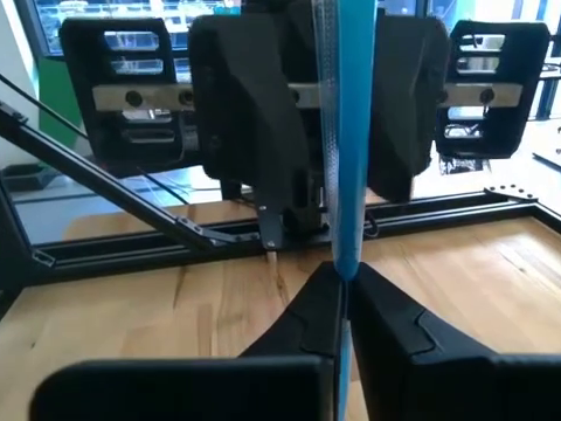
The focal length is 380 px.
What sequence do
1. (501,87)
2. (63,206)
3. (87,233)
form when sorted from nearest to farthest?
(501,87)
(87,233)
(63,206)

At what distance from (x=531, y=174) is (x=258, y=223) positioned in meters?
2.82

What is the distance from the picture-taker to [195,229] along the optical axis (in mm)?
491

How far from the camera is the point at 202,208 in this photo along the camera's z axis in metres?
0.63

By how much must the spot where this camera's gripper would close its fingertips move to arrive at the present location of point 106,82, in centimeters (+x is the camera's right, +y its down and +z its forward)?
(-8.5, -6.7, 4.0)

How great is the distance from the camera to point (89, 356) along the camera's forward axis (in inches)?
14.89

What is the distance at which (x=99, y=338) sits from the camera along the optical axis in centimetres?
39.8

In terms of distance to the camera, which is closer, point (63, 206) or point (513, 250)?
point (513, 250)

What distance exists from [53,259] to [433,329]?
0.53m

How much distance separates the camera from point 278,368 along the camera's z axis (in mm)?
35

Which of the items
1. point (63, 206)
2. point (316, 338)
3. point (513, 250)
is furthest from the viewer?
point (63, 206)

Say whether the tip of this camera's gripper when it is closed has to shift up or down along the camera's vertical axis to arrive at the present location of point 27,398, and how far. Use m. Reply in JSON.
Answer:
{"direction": "down", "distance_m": 0.142}

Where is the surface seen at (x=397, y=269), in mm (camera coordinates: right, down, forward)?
(148, 74, 465)

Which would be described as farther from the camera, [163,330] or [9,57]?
[9,57]

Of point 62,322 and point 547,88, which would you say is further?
point 547,88

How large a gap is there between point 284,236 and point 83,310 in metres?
0.25

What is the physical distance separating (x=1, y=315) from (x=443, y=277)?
0.50 metres

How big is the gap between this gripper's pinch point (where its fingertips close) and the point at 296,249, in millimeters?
395

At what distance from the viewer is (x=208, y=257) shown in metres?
0.50

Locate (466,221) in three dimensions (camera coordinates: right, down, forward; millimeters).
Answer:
(279, 17, 544)

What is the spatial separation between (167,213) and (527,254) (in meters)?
0.47

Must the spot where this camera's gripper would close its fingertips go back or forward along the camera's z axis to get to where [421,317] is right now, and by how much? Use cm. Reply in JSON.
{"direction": "back", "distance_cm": 3.9}

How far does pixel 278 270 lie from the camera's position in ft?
1.57

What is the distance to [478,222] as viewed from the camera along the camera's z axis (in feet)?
1.80

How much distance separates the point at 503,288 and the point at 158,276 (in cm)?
41.4

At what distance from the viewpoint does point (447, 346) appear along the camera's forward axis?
0.06m

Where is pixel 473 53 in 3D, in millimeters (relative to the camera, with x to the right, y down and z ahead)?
(77, -63, 145)
